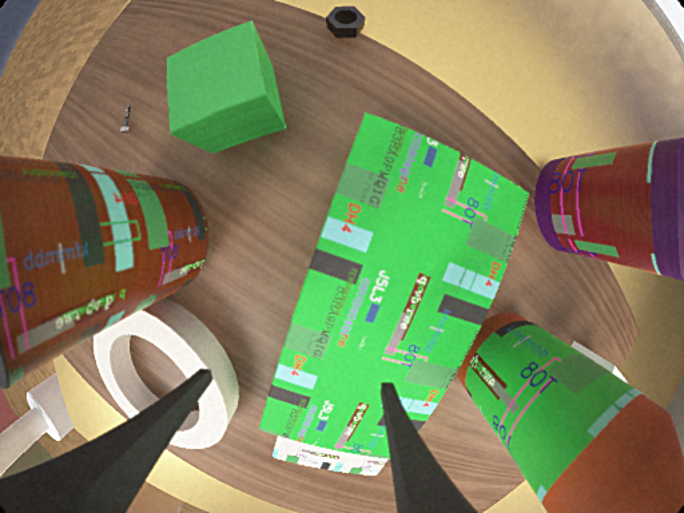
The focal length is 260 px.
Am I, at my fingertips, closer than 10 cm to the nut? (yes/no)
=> no
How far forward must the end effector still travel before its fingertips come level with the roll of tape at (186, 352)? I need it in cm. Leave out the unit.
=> 2.9
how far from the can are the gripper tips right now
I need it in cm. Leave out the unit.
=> 7.9
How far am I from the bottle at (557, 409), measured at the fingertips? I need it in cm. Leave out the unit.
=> 10.3
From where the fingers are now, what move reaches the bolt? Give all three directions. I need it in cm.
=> 12.1 to the left, 12.3 up and 4.4 forward
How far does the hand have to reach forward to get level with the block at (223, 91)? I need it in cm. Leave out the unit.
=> 0.9
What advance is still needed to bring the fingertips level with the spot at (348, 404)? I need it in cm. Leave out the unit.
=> 3.1
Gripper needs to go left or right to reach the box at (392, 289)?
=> right
